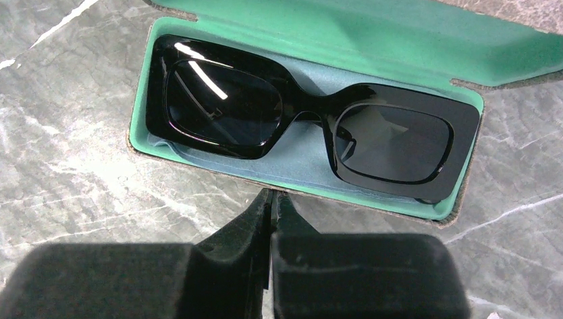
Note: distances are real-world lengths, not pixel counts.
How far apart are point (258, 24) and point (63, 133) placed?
4.79 inches

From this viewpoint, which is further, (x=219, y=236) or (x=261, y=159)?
(x=261, y=159)

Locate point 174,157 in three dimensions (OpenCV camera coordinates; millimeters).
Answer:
(-50, -1, 137)

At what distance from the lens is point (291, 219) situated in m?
0.097

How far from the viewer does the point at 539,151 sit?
150mm

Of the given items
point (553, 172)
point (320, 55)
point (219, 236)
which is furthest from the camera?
point (553, 172)

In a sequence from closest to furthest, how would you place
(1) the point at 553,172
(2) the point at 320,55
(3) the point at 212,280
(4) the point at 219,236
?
(3) the point at 212,280, (4) the point at 219,236, (2) the point at 320,55, (1) the point at 553,172

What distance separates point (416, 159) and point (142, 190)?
13.7cm

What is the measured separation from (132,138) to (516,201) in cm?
19.7

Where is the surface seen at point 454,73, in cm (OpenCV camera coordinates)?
(6.8, -3.4, 11.2)

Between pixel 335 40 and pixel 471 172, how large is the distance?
0.103 metres

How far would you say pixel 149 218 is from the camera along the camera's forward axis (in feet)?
0.513

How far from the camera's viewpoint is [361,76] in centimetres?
12.0

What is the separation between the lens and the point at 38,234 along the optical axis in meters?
0.158

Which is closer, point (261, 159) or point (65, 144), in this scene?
point (261, 159)

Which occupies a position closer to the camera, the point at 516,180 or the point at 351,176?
the point at 351,176

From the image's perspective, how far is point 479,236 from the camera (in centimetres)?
15.3

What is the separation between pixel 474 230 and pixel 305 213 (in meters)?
0.090

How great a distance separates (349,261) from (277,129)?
0.095 meters

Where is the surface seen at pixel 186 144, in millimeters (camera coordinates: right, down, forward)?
(-42, -6, 131)

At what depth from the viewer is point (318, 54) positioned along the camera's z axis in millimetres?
118

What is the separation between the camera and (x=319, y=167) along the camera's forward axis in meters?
0.132

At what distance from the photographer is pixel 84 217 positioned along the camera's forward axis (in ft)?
0.516
